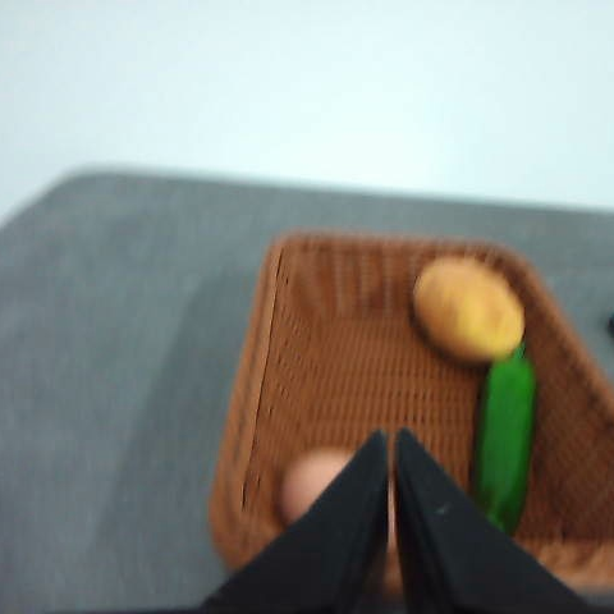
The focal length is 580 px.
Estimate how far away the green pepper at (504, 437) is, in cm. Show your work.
Physical size ~ 3.0 cm
Opposite edges: (476, 435), (532, 440)
Size in pixels = sqrt((532 - 476)**2 + (440 - 435)**2) = 56 px
Depth = focal length * physical size / size in pixels = 580 * 3.0 / 56 = 31.1 cm
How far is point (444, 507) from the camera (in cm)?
8.9
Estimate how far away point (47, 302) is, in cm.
43.1
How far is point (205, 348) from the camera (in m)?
0.405
